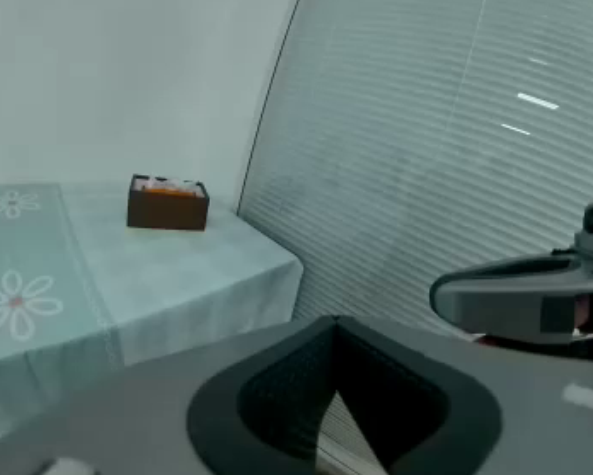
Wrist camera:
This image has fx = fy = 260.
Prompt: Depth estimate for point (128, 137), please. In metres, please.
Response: The camera is 0.747 metres from point (128, 137).

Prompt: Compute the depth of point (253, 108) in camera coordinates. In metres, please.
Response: Maybe 0.761 metres.

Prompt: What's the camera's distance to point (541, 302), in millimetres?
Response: About 86 millimetres.

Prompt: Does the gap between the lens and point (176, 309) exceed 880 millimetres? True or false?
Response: False.

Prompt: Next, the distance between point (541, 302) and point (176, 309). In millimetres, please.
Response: ~490 millimetres

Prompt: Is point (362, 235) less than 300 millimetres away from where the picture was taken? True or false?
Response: False.

